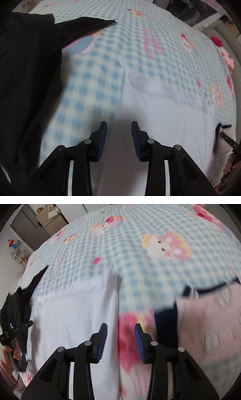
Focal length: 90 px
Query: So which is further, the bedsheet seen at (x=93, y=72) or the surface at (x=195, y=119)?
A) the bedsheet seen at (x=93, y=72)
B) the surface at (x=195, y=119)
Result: B
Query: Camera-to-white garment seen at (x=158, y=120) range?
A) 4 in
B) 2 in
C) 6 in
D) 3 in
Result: C
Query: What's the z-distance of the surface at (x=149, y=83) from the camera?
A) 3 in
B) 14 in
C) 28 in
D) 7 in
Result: D
